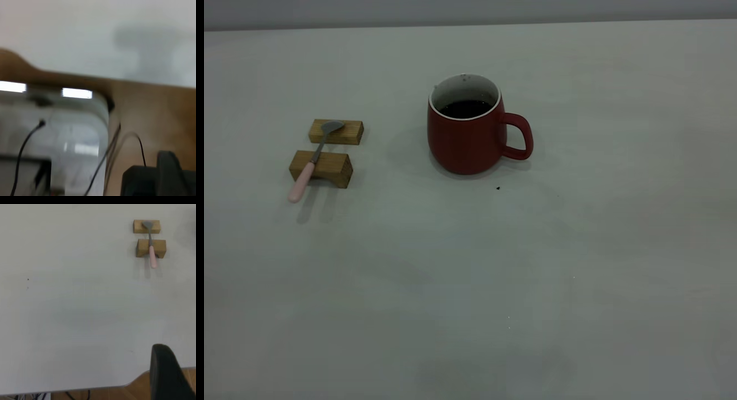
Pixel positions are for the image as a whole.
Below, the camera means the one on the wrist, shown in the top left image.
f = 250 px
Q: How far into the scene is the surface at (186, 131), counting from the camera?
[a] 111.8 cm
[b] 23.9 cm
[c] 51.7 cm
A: a
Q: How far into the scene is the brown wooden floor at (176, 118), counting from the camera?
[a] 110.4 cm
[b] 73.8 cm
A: a
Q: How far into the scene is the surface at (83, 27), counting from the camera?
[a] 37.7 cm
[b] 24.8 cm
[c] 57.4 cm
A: a
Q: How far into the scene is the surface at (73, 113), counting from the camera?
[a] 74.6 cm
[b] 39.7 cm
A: a
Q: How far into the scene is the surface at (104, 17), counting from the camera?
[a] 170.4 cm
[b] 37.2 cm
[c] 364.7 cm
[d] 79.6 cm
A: b
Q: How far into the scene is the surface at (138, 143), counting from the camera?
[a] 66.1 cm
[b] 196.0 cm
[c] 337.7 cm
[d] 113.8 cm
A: d
